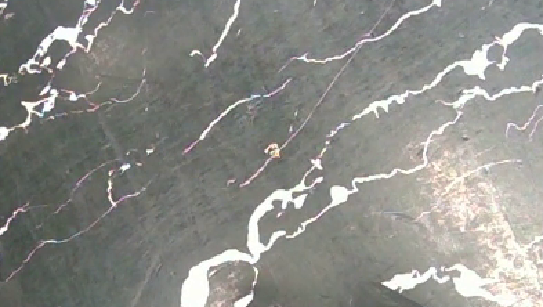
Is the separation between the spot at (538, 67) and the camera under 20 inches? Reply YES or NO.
YES
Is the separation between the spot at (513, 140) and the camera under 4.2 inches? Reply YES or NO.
NO
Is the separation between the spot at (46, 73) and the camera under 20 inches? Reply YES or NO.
YES
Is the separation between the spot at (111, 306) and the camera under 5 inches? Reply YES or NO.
NO
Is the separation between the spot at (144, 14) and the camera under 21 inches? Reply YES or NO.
YES
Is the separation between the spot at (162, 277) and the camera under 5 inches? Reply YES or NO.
NO
